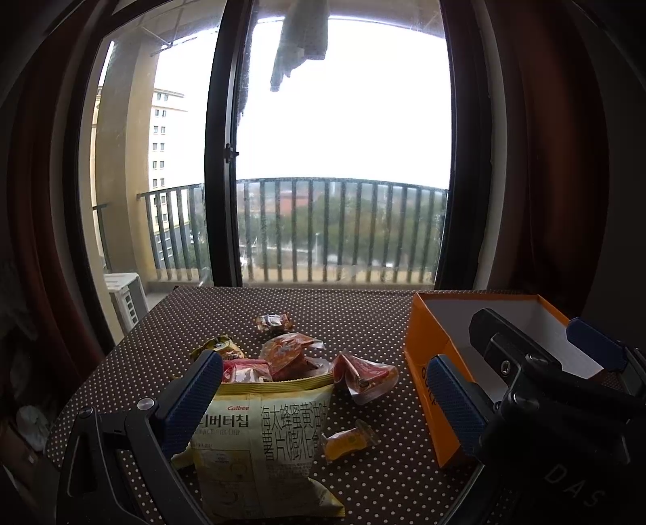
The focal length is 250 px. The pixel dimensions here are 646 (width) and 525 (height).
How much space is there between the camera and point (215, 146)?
660mm

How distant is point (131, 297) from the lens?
1244 millimetres

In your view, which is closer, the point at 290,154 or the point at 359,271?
the point at 290,154

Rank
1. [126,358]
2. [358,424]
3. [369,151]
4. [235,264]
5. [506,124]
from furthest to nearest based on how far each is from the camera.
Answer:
[235,264] > [369,151] > [506,124] > [126,358] > [358,424]

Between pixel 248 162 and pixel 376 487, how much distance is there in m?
0.868

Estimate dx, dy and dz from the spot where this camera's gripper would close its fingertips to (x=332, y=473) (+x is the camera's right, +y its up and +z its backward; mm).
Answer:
(5, -192, -95)

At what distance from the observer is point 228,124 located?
0.647 m

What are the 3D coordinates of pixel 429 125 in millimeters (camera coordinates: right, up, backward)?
(339, 511, -664)

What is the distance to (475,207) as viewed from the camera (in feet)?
2.075

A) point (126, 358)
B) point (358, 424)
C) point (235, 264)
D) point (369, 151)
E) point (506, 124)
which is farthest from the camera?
point (235, 264)

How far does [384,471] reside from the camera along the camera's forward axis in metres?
0.225

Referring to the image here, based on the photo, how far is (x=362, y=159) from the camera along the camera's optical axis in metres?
0.729

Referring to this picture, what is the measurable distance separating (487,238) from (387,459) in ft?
2.136

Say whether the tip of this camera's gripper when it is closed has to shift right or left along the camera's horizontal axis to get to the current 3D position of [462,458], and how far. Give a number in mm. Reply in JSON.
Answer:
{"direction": "right", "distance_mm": 157}

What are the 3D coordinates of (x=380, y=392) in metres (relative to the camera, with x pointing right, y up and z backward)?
(0.072, -0.155, -0.311)

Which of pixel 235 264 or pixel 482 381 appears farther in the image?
pixel 235 264

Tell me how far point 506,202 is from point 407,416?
0.594 meters

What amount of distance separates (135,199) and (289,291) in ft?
6.999

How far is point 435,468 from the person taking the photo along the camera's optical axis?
0.219 metres

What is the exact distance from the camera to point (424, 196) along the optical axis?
0.750 meters

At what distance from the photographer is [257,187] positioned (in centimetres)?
77.3

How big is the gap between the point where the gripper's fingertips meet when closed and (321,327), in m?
0.377

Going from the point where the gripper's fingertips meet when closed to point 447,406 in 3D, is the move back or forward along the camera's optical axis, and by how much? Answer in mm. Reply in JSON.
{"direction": "back", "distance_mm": 44}

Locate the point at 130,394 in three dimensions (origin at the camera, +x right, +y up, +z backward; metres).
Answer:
(-0.320, -0.187, -0.277)

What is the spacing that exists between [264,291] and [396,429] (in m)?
0.469

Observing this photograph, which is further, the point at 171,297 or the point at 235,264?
the point at 235,264

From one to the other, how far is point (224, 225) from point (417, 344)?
2.277 feet
